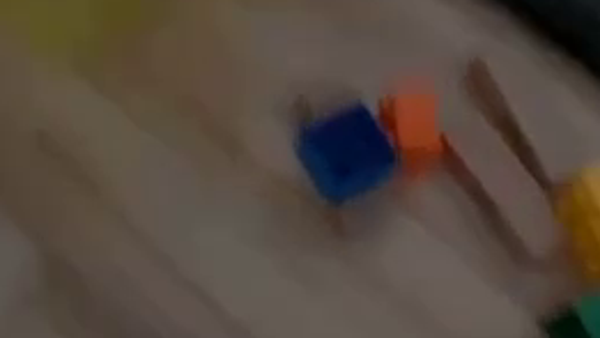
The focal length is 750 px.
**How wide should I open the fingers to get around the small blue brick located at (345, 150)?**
0.035 meters.

